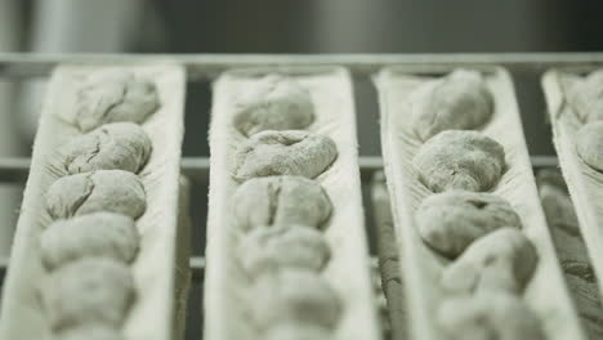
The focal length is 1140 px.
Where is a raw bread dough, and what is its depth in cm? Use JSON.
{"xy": [285, 155], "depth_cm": 117.2}
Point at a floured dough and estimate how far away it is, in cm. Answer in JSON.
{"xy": [461, 219], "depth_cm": 110.1}
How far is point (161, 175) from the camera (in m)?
1.176
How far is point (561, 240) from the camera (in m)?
1.267
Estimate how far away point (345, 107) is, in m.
1.256
